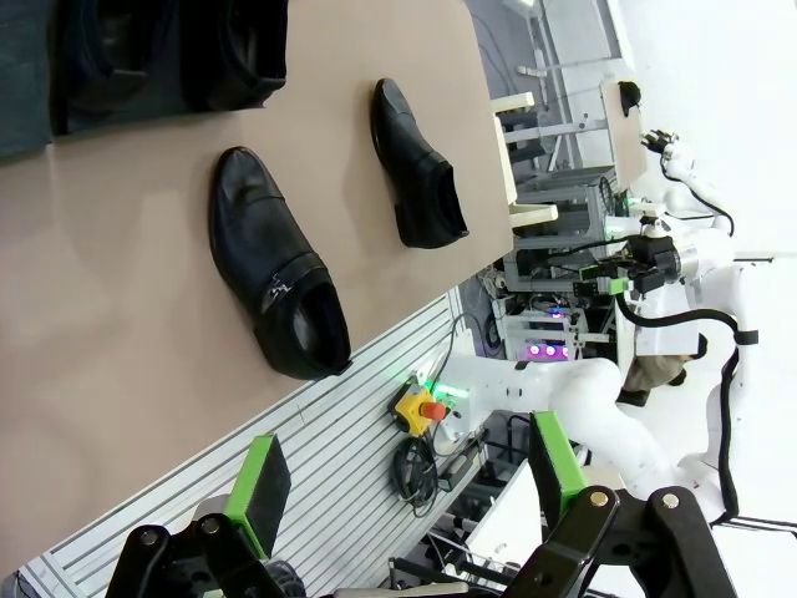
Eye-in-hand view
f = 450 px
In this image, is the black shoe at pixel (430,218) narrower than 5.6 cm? No
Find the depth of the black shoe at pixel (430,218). About 65.6 cm from the camera.
